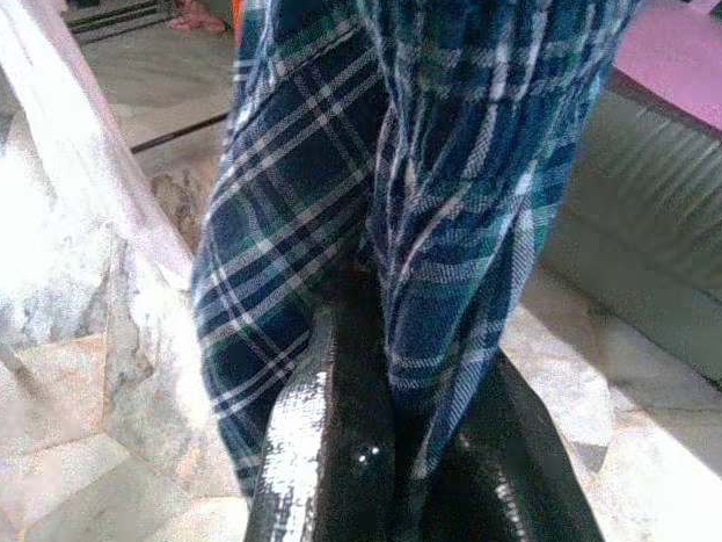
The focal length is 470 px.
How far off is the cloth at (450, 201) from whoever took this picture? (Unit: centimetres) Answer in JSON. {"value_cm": 5.6}
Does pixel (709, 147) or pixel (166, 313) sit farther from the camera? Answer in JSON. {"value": "pixel (166, 313)"}
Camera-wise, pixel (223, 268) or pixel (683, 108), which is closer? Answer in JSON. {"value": "pixel (223, 268)"}
